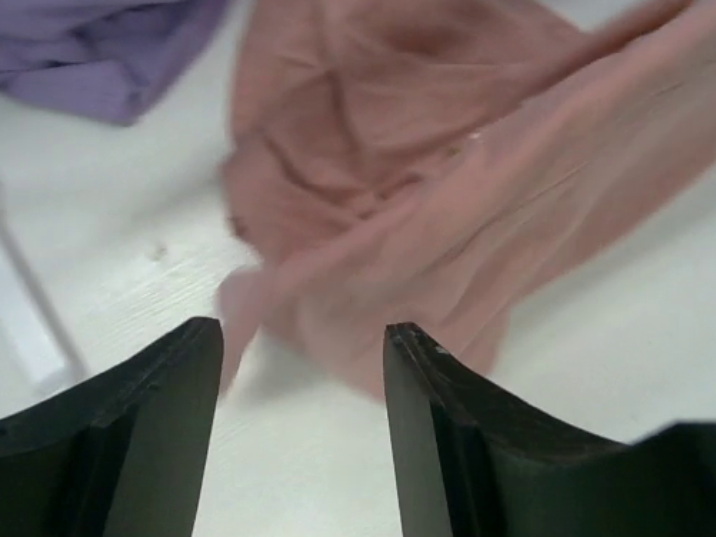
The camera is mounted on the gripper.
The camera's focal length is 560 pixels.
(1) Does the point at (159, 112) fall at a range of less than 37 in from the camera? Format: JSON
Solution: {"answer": true}
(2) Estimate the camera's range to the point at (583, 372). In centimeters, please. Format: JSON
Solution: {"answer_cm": 44.5}
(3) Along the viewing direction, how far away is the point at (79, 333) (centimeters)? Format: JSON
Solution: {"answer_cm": 42.4}
